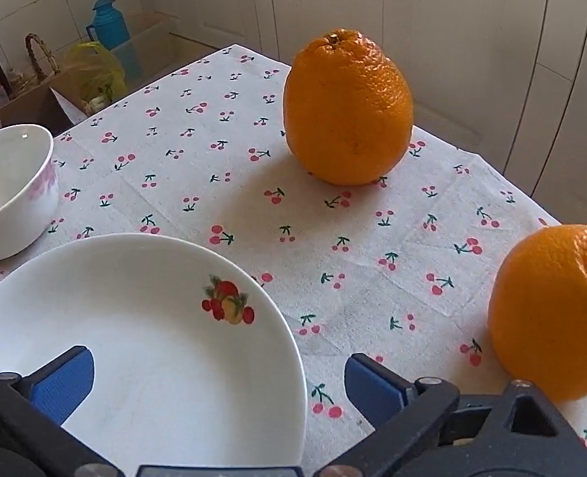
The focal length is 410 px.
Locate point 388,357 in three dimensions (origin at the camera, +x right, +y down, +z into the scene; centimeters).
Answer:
(4.7, 5.6, 19.3)

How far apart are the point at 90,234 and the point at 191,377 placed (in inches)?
4.83

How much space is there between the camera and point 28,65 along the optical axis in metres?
1.329

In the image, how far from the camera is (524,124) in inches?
30.06

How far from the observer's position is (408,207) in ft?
0.825

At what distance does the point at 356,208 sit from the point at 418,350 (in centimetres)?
9.7

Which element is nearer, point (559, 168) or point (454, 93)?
point (559, 168)

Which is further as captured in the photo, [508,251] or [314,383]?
[508,251]

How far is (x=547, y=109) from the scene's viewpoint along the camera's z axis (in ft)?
2.291

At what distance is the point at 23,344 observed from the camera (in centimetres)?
18.4

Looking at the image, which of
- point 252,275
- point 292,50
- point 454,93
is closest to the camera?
point 252,275

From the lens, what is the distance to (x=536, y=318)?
14.9 centimetres

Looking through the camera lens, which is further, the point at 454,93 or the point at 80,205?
the point at 454,93

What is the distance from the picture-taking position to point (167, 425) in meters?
0.171

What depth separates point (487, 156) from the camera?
2.913 ft

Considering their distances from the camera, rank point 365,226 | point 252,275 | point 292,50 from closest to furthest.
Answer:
point 252,275 < point 365,226 < point 292,50

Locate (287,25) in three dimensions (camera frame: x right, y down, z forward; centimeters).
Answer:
(0.3, -61.6, 110.2)

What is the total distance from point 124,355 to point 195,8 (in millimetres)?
1495

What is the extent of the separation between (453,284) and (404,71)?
0.844 m

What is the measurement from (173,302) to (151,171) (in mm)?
119

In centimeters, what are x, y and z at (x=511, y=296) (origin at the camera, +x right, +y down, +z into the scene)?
(9.7, 2.4, 16.5)

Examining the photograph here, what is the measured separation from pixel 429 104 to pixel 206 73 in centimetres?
71.5

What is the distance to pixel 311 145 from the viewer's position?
239 millimetres
